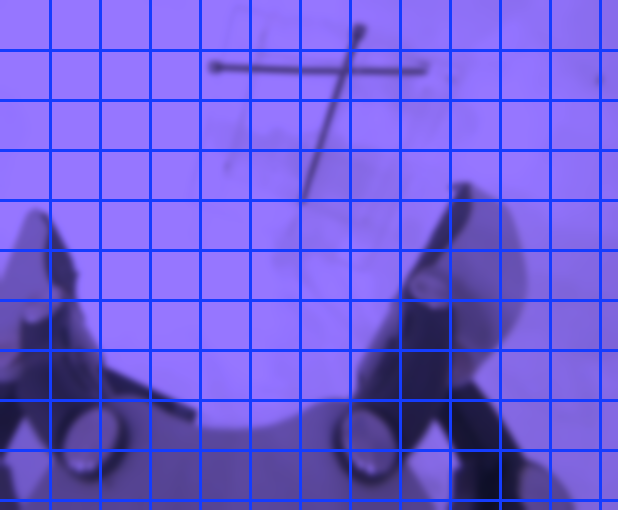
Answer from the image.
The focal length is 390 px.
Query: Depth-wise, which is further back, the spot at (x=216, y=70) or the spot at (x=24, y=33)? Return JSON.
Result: {"value": "spot at (x=24, y=33)"}
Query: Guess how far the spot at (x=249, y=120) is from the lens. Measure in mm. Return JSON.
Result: {"value_mm": 188}
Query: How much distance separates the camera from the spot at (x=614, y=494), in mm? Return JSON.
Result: {"value_mm": 261}
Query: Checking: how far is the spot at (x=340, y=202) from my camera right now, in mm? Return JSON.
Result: {"value_mm": 203}
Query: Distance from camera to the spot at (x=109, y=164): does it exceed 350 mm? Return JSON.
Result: {"value": false}
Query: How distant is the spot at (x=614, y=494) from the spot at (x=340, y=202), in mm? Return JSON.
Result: {"value_mm": 225}
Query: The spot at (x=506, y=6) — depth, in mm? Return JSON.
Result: {"value_mm": 153}
